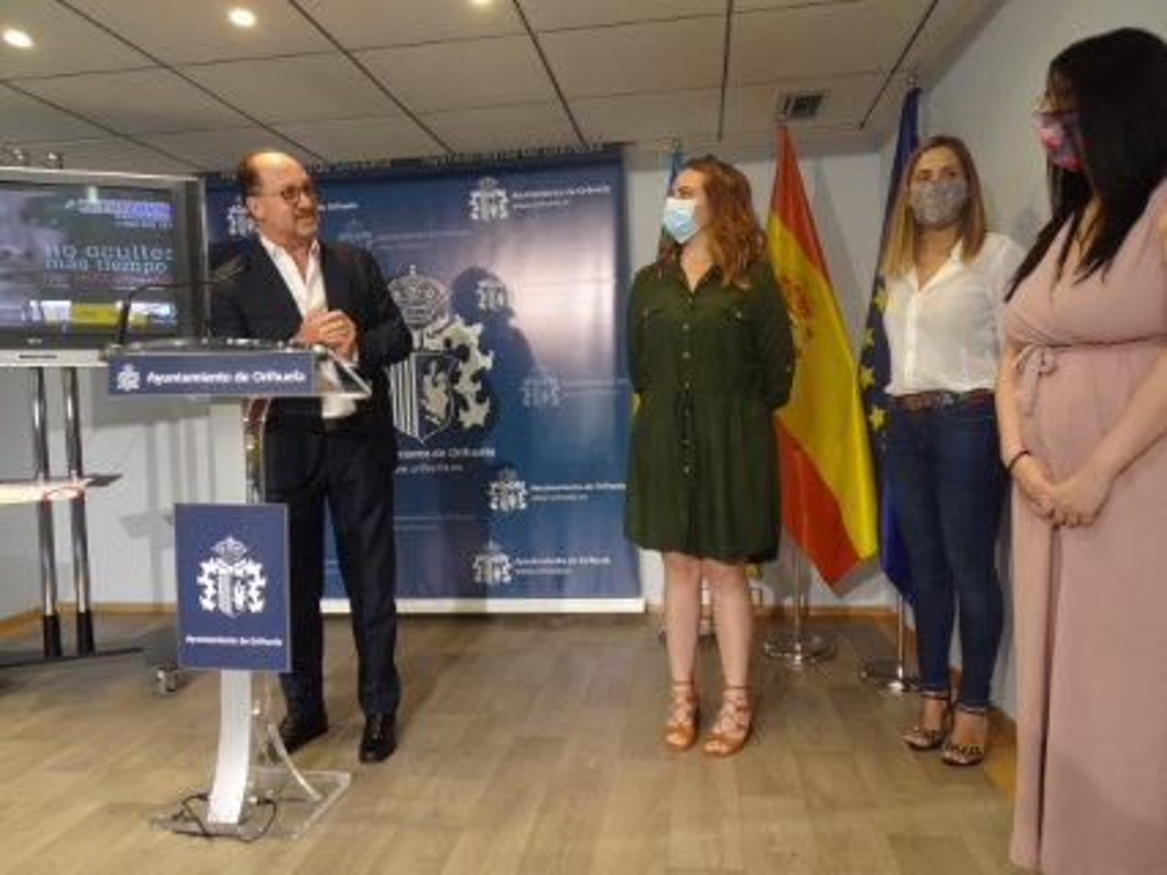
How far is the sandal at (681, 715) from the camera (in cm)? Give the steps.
Endpoints: (685, 681), (678, 750)
Real span ~ 20.9 cm
Apparent span = sqrt((685 - 678)**2 + (750 - 681)**2) = 69 px
Focal length ~ 810 px
Depth = focal length * real span / apparent span = 810 * 20.9 / 69 = 245.3 cm
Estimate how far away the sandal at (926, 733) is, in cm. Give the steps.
Endpoints: (944, 690), (919, 751)
Real span ~ 19.1 cm
Apparent span = sqrt((944 - 919)**2 + (751 - 690)**2) = 66 px
Depth = focal length * real span / apparent span = 810 * 19.1 / 66 = 234.4 cm
